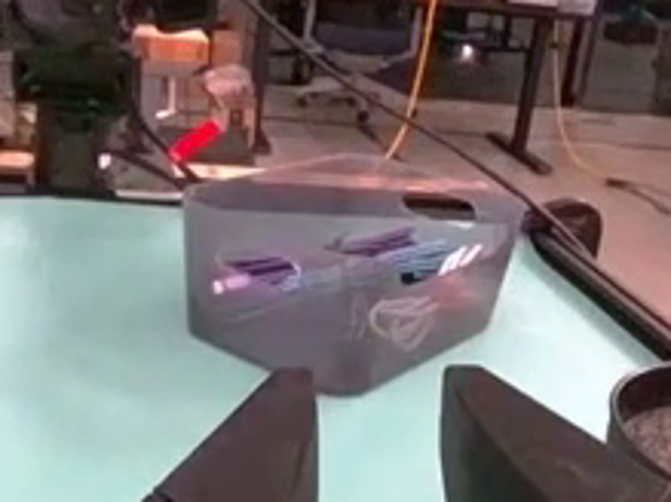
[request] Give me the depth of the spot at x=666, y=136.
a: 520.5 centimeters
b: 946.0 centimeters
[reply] a
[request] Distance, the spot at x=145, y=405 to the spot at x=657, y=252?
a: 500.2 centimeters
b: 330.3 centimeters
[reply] b
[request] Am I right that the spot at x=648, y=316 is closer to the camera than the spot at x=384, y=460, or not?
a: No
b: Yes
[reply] a
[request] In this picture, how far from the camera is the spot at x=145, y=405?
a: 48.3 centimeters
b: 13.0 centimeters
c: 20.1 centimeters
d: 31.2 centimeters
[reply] a
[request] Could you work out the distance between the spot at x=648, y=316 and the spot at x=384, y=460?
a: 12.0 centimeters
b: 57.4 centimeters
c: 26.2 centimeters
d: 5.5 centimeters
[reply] c
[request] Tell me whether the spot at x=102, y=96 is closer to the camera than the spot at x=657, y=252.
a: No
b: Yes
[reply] b
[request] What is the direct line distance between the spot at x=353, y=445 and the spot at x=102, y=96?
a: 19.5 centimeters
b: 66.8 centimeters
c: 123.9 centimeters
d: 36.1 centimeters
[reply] d
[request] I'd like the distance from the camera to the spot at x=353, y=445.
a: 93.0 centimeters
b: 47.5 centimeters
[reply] b
